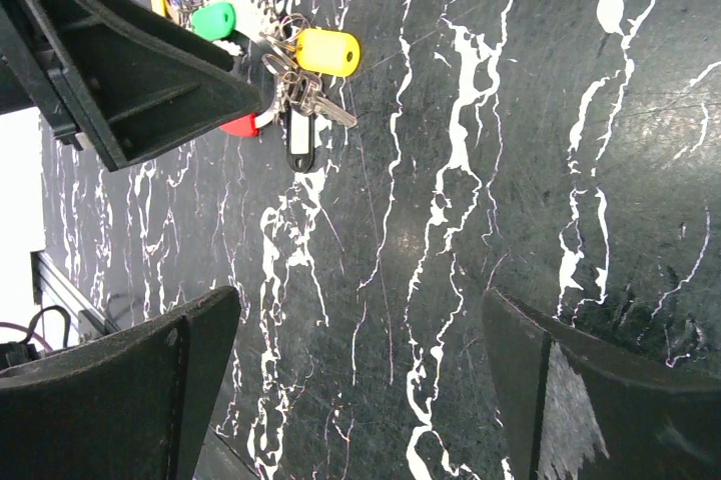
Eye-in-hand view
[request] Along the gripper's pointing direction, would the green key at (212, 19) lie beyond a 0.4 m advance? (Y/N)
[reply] N
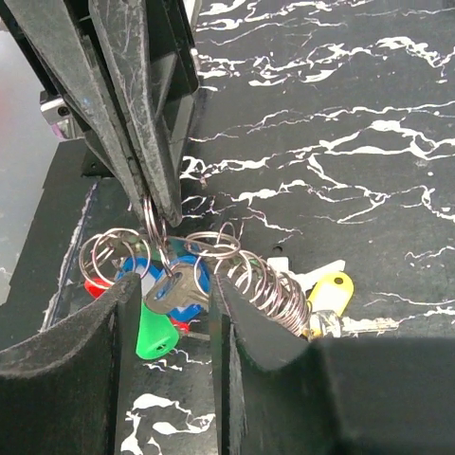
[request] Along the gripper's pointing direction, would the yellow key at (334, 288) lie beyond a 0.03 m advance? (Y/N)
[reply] Y
